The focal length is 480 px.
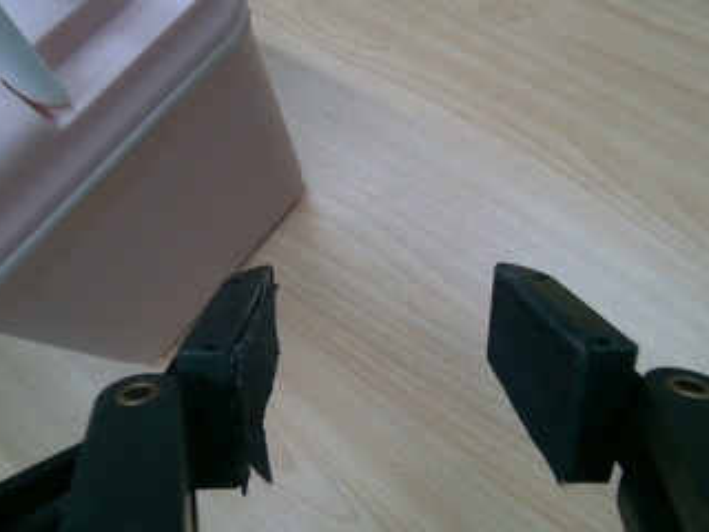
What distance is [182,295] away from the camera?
0.24m

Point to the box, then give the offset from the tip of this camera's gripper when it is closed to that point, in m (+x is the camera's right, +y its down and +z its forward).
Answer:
[65, 176], offset (-0.095, -0.034, 0.033)

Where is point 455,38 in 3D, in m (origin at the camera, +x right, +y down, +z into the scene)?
(0.066, -0.149, 0.316)

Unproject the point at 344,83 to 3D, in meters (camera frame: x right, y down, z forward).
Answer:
(-0.007, -0.120, 0.314)

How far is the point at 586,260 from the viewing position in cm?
26.0

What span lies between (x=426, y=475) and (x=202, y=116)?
0.629 ft

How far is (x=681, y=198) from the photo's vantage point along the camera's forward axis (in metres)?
0.27

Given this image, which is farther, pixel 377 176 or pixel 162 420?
pixel 377 176

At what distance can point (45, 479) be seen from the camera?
0.06 m

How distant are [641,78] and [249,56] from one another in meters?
0.24

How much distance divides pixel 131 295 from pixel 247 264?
0.08m

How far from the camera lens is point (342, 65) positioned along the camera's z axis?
31.9 centimetres

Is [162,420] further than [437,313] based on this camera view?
No

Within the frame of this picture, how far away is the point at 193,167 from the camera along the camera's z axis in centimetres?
19.2

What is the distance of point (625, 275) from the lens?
25.5 cm

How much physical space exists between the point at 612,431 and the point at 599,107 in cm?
26.9

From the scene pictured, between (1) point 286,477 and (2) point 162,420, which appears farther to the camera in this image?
(1) point 286,477

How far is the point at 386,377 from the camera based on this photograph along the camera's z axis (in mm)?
252
